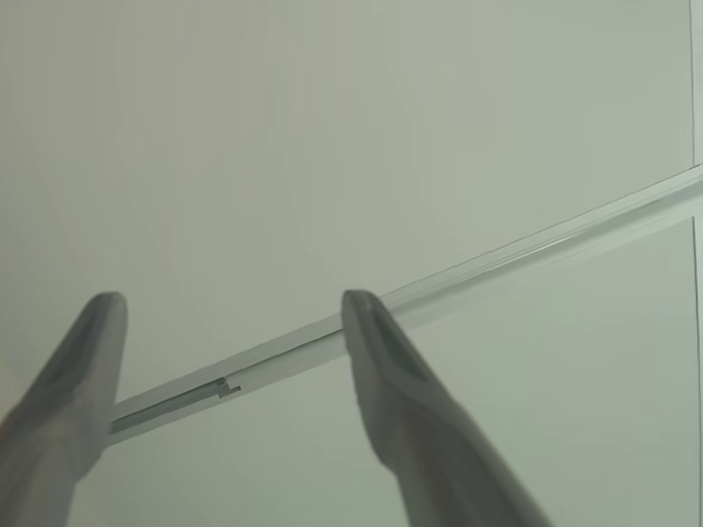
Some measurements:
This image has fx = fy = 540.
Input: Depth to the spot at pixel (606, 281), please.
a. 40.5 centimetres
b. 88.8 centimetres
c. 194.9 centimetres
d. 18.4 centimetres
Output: b
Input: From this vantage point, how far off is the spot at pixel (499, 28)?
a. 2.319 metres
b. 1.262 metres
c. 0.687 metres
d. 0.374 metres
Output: c
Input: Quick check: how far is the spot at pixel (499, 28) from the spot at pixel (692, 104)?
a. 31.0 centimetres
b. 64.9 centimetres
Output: a
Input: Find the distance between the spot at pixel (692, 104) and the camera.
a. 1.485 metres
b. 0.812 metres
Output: b
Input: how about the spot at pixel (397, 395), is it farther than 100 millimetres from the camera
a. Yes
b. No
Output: b
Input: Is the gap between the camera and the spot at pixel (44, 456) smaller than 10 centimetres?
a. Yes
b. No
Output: a
